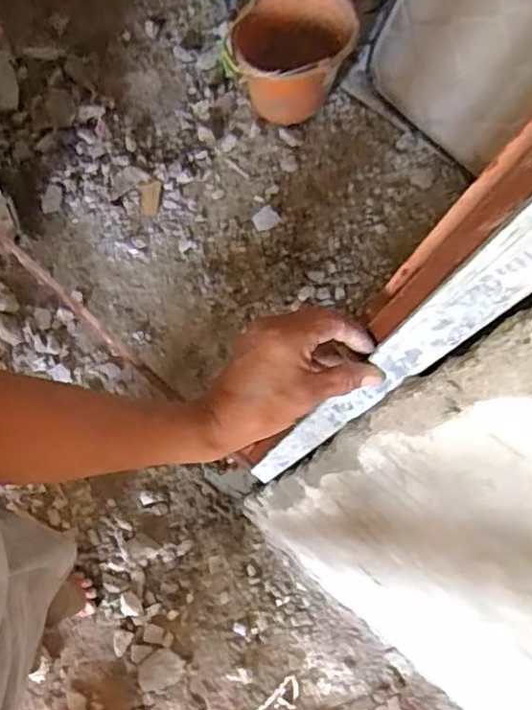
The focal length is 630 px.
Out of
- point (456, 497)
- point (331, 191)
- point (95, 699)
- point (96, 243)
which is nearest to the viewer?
point (456, 497)

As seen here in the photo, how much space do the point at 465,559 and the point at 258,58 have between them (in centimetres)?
137.8

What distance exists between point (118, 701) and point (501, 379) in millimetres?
1255

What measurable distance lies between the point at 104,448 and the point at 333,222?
131.6 cm

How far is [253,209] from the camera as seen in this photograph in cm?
163.6

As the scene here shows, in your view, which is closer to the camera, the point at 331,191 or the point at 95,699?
the point at 95,699

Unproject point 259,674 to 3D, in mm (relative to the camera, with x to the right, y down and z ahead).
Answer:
(-23, 709, 1350)

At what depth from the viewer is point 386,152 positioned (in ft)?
5.743

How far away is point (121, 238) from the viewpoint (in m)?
1.526

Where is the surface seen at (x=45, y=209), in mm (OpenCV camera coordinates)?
(-549, -350, 1517)

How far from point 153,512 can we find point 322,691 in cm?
54.1

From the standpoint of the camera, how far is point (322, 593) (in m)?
1.404

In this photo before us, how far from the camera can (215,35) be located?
176.7 centimetres

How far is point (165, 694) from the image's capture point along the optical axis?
1.299 meters

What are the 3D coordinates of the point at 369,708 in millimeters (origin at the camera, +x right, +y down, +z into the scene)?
(213, 773, 1362)

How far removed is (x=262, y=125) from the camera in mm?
1724

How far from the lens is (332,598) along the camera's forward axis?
55.13 inches

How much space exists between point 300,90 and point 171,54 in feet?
1.372

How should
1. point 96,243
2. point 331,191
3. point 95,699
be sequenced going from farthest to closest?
point 331,191
point 96,243
point 95,699

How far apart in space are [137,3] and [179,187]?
576 mm

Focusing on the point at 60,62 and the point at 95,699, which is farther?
the point at 60,62

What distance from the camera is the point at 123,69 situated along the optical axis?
1.704 m
